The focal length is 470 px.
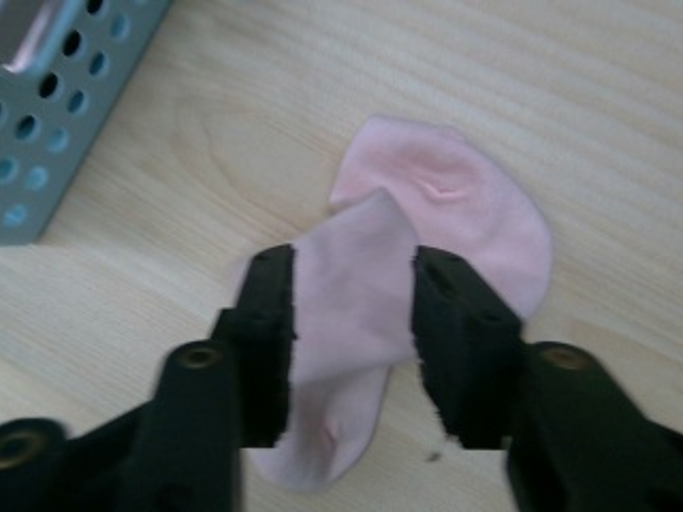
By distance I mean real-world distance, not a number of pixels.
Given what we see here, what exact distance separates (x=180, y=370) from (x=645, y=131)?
183 mm

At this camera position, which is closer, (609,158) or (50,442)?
(50,442)

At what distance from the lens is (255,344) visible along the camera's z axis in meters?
0.075

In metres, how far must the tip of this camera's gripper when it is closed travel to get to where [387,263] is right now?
0.059

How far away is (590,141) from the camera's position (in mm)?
175

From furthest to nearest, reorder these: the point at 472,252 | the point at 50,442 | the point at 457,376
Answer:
the point at 472,252 → the point at 457,376 → the point at 50,442

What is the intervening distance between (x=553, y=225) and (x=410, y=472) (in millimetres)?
106

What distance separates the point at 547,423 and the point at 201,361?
0.161 feet

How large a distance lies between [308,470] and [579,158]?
15.2 centimetres

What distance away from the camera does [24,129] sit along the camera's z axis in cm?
13.9

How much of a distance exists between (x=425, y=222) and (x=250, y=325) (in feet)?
0.369

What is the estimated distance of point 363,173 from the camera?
0.175 meters

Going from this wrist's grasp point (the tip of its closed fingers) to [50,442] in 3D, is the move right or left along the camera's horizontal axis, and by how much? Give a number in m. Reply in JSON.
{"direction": "left", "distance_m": 0.038}

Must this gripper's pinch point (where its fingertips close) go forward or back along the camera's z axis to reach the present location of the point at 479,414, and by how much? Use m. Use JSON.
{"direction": "back", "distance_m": 0.035}

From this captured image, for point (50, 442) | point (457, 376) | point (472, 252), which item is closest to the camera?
point (50, 442)

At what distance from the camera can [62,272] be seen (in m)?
0.176

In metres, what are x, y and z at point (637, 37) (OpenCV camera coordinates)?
(0.107, -0.080, 0.175)

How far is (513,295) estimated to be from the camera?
173mm

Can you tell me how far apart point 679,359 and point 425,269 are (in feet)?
0.443

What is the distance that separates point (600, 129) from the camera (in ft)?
0.573

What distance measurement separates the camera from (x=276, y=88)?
17.6cm

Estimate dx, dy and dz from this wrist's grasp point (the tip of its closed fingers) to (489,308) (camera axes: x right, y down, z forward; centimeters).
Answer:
(2.3, 0.2, -3.4)

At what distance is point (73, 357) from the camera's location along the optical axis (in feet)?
0.578

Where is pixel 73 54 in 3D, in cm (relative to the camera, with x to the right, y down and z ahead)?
(-8.5, -6.4, 14.1)

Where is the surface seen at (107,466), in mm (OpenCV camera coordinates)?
(-31, 28, 60)

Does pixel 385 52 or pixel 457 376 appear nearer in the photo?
pixel 457 376

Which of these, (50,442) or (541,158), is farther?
(541,158)
